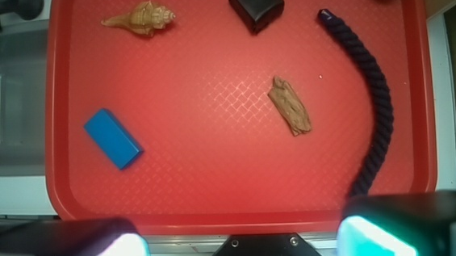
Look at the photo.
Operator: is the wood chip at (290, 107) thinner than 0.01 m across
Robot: No
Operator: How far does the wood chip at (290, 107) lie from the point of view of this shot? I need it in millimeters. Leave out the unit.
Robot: 268
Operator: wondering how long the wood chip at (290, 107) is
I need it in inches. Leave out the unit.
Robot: 2.5
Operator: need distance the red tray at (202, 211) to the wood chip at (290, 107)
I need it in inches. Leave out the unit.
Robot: 5.5
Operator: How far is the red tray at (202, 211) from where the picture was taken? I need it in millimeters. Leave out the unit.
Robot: 277
